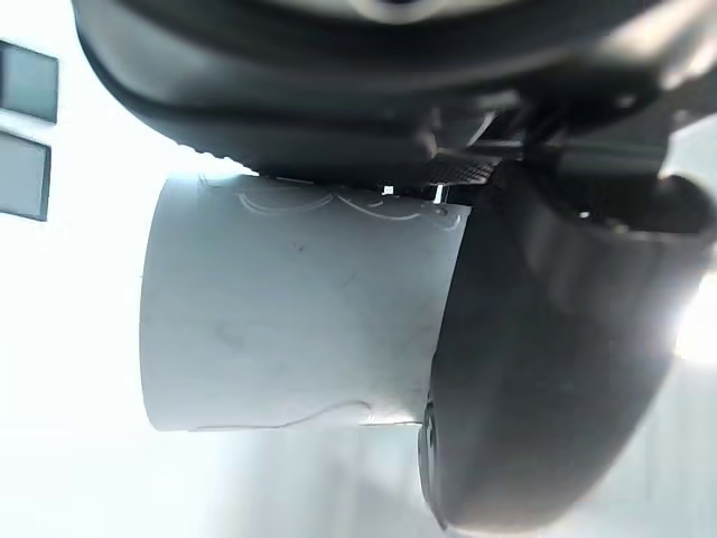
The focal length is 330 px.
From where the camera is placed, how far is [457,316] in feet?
0.203

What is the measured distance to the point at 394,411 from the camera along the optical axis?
75 mm

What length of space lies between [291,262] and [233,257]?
11 mm

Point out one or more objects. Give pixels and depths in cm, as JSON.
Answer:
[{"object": "cup", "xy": [291, 314], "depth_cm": 6.7}]

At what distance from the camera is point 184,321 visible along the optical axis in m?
0.065

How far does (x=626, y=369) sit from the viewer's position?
0.160 ft

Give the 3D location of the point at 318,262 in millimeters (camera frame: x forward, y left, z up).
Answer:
(69, 12, 5)

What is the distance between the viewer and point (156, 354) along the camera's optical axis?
0.066 m

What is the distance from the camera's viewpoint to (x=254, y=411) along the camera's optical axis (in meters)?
0.072

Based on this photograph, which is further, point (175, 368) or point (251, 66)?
point (175, 368)

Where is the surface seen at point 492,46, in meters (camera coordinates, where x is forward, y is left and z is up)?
(0.039, -0.014, 0.028)

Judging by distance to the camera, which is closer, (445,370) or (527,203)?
(527,203)

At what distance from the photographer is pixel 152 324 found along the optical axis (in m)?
0.064

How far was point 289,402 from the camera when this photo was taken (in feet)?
0.236

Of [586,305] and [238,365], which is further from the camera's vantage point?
[238,365]

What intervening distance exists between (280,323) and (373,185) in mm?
38

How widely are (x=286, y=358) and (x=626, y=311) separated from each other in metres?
0.058

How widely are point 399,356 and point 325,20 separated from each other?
0.188 feet
